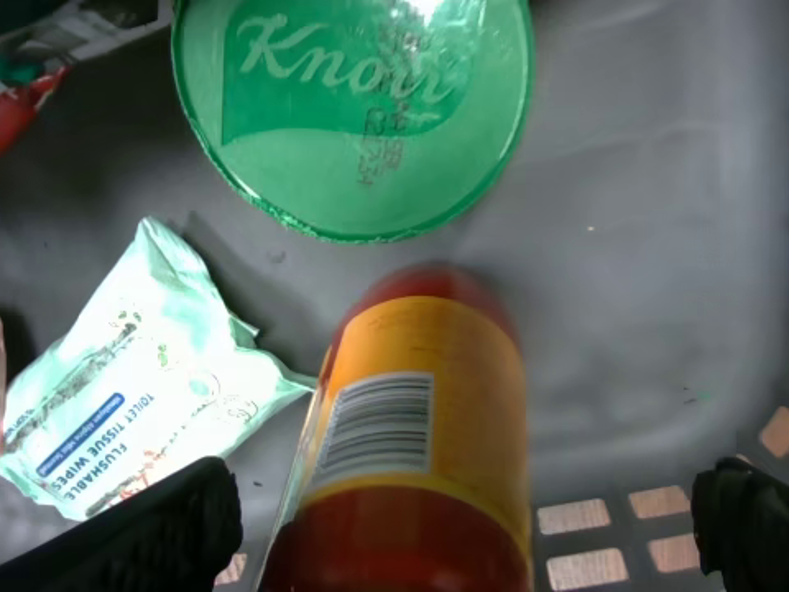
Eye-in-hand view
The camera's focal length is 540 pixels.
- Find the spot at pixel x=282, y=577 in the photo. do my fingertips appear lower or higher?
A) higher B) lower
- A) higher
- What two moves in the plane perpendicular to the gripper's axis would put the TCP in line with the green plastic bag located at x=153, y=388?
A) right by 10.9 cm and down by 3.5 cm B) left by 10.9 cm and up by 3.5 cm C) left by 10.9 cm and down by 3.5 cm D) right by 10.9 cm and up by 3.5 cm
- C) left by 10.9 cm and down by 3.5 cm
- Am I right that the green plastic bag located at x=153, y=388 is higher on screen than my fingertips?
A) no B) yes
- B) yes
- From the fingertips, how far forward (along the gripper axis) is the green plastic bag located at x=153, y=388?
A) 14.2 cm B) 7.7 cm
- B) 7.7 cm
